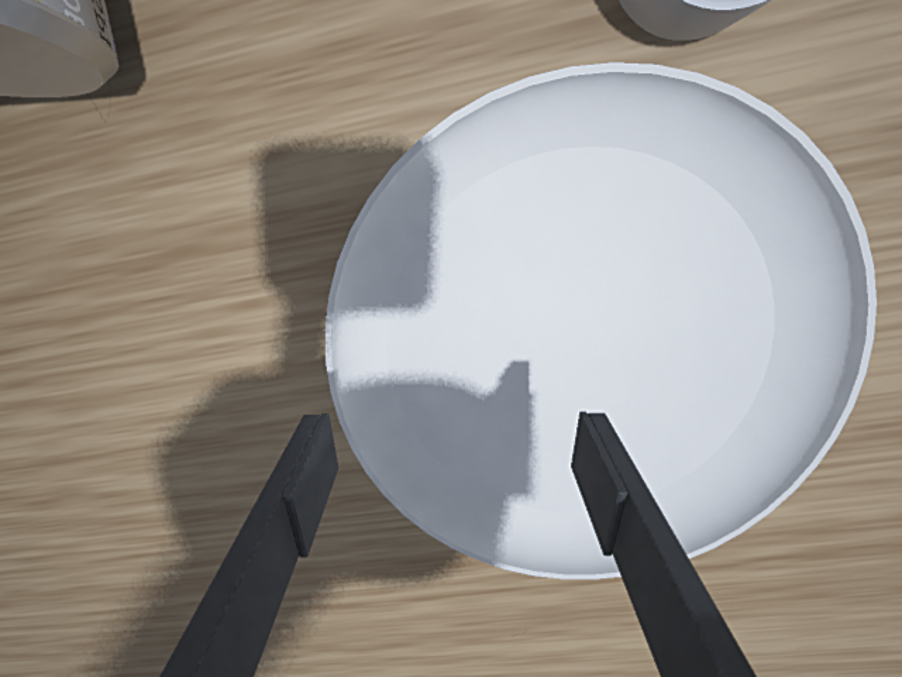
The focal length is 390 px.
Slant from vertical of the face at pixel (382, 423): 56°
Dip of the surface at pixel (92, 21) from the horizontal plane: 74°
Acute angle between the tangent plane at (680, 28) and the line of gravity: 6°
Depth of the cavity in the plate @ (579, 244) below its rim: 0.014 m
